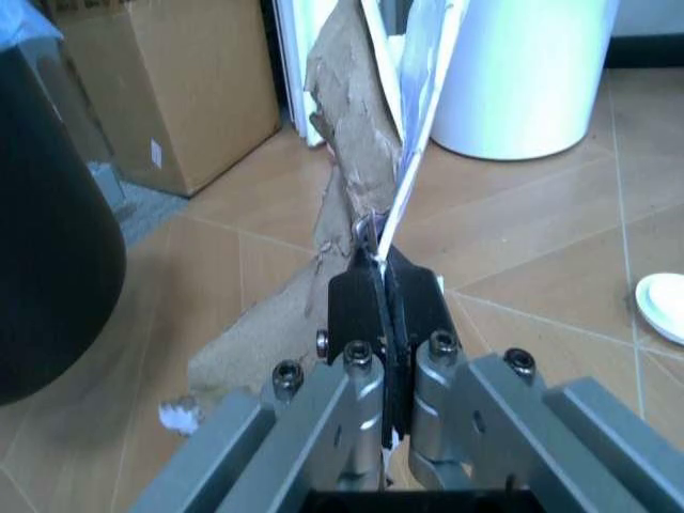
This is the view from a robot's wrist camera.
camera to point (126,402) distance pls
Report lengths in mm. Approximately 440 millimetres
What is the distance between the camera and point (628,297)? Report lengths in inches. Approximately 17.0 inches
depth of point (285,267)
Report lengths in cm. Approximately 57.5 centimetres
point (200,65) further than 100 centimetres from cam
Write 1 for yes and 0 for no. 0
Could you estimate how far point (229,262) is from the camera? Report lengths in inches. Approximately 23.9 inches
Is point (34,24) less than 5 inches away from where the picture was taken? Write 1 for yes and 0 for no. 0
